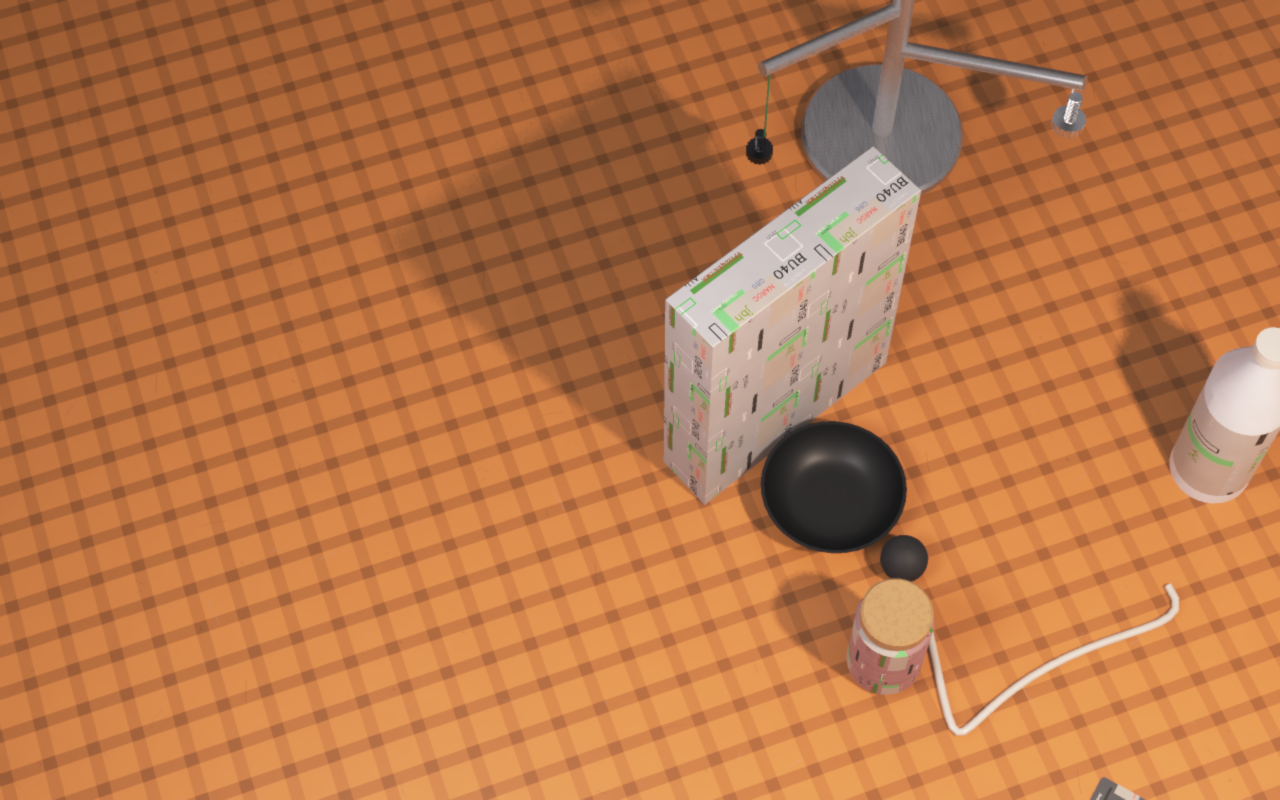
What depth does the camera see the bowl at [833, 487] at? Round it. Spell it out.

One hundred eighty centimetres

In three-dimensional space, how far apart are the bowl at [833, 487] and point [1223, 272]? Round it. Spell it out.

Forty-two centimetres

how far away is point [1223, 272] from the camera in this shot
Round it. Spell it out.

One hundred ninety centimetres

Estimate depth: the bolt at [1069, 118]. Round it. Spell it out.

One hundred eighty-one centimetres

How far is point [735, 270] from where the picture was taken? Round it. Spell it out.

One hundred fifty-eight centimetres

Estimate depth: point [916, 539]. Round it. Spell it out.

One hundred seventy-five centimetres

